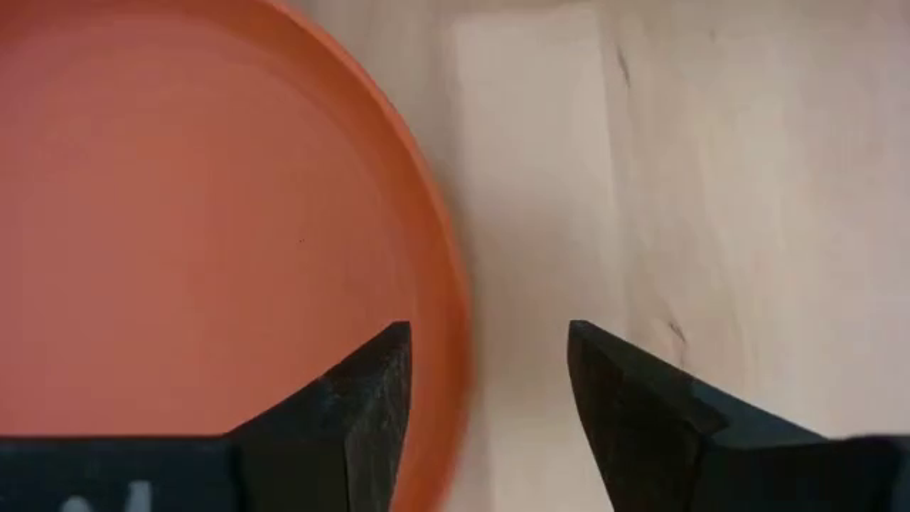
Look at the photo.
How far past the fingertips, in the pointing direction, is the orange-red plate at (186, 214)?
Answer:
0.031 m from the fingertips.
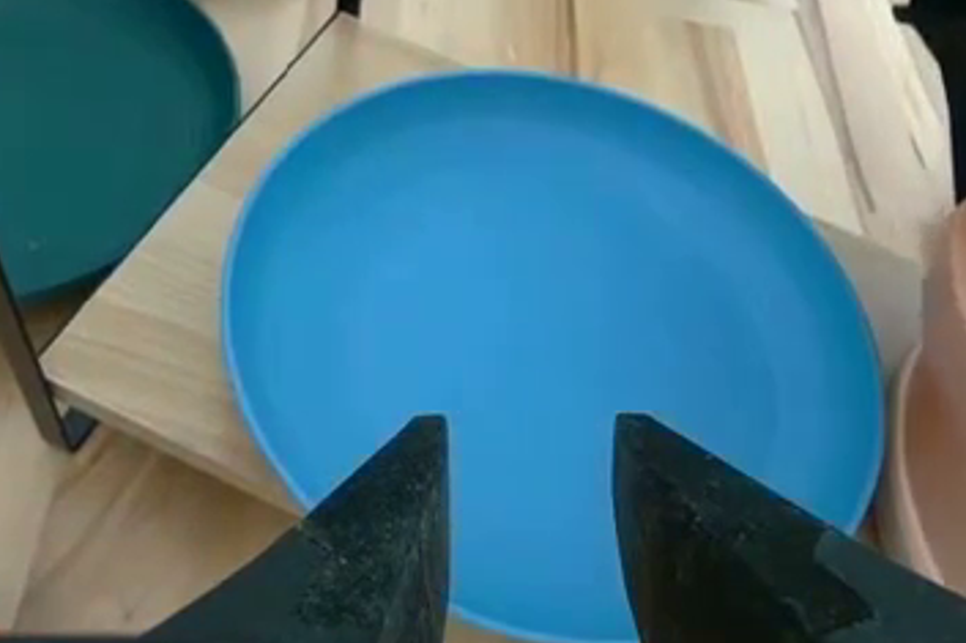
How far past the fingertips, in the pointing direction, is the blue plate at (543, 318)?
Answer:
0.170 m from the fingertips.
